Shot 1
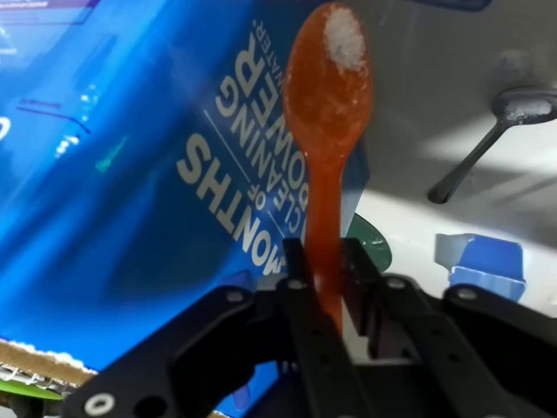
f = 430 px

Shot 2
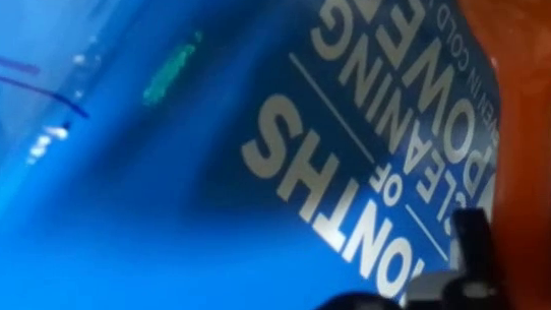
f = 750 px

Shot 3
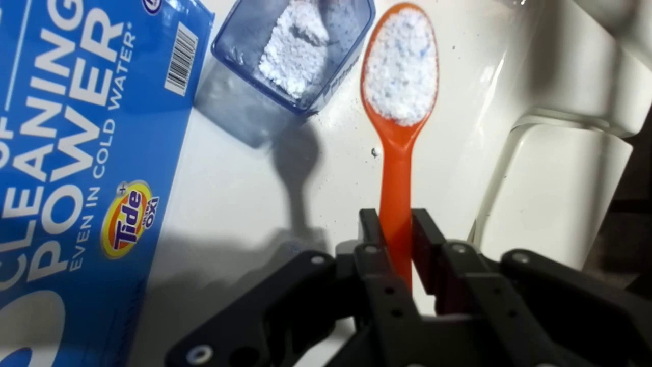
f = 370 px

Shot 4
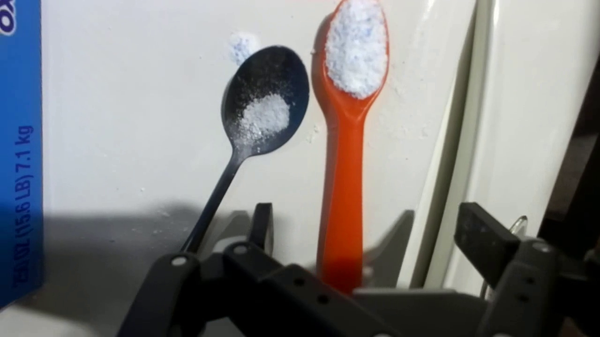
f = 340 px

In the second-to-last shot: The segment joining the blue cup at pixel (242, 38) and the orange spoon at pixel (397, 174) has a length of 12 centimeters.
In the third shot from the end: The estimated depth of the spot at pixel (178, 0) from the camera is 15 centimeters.
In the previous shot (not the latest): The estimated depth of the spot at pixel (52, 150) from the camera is 15 centimeters.
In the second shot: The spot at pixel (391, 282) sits 24 centimeters from the camera.
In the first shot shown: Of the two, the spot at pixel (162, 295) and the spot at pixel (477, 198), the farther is the spot at pixel (477, 198).
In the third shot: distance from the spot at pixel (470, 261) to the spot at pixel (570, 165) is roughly 22 centimeters
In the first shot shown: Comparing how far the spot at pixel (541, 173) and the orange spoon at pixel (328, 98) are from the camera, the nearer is the orange spoon at pixel (328, 98).
